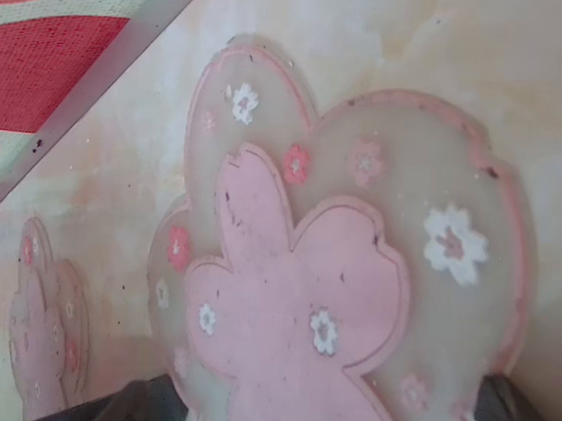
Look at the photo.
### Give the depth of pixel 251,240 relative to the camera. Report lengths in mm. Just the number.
158

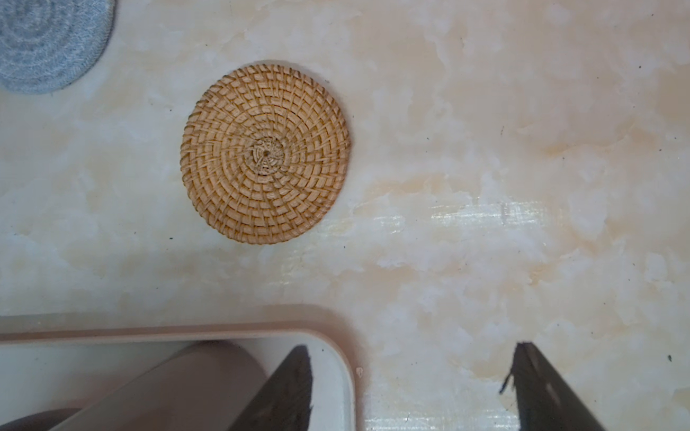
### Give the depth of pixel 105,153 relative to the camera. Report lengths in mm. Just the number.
264

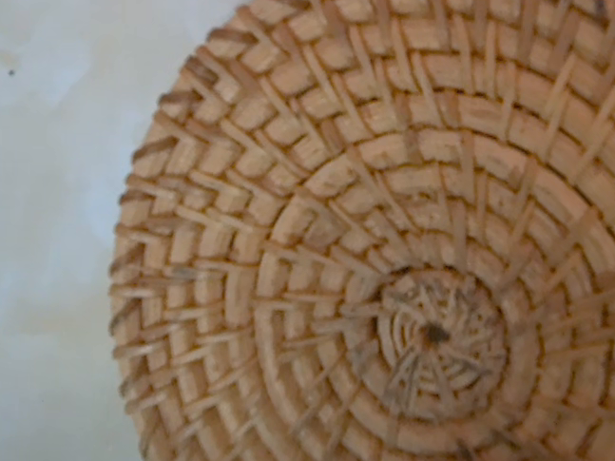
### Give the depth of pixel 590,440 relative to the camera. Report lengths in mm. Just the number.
88

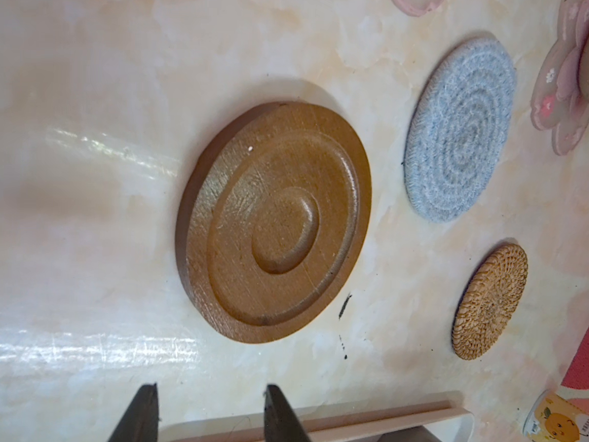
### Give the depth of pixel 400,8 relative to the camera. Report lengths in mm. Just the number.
186

